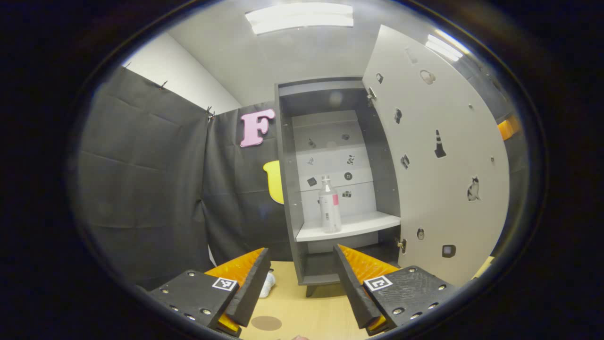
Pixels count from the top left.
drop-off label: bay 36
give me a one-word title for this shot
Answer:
Workspace
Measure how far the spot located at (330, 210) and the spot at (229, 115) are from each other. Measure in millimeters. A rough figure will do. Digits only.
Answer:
1236
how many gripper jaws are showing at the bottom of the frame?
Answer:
There are two gripper jaws.
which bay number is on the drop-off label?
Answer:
The drop-off label says bay 36.
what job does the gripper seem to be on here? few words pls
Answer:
Handling items at an open cabinet
